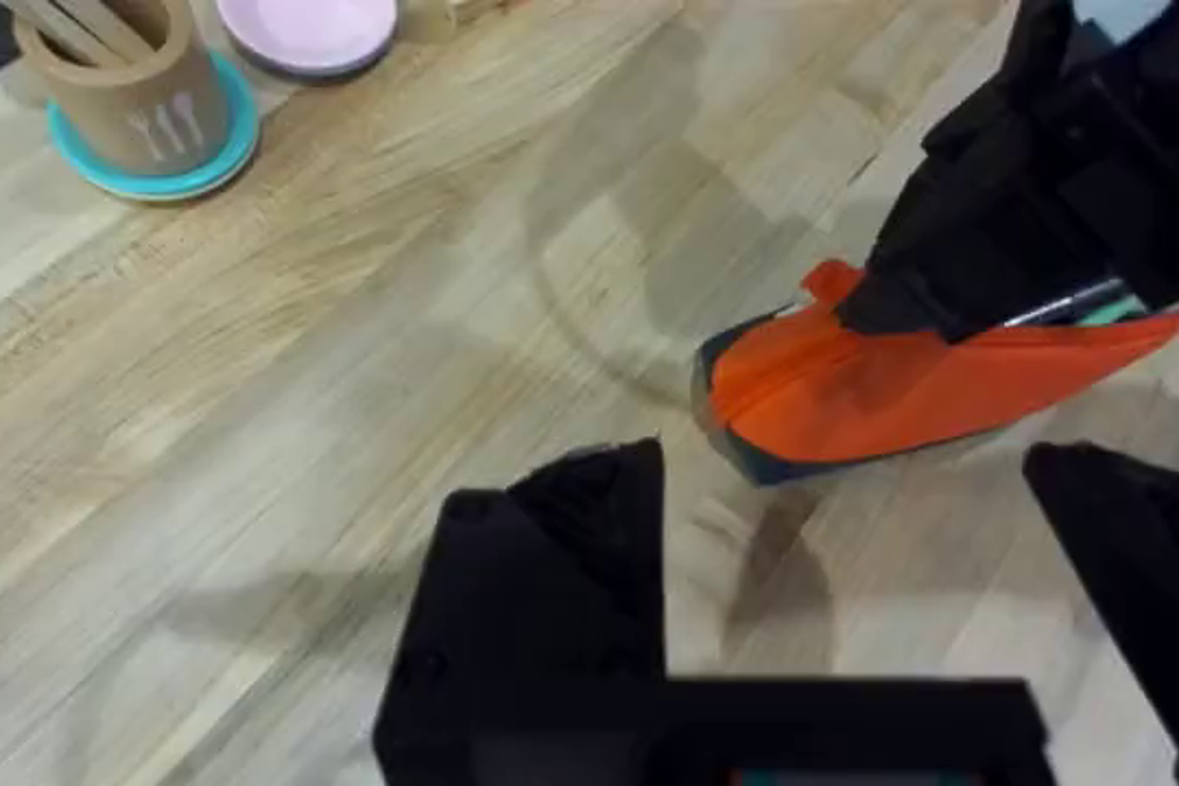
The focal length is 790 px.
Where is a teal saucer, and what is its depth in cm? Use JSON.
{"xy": [136, 186], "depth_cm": 33.4}
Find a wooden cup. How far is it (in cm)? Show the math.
Pixel: (145, 110)
Opposite edges: (63, 112), (206, 52)
Span in pixels = √((206 - 63)² + (112 - 52)²) = 155 px
True span ≈ 5.7 cm
Distance from the camera = focal length × true span / span in pixels = 790 × 5.7 / 155 = 29.1 cm
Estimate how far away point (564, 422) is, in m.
0.365
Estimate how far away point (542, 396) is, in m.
0.366
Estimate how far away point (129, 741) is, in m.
0.290
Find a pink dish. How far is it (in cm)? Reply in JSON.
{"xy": [319, 36], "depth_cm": 37.9}
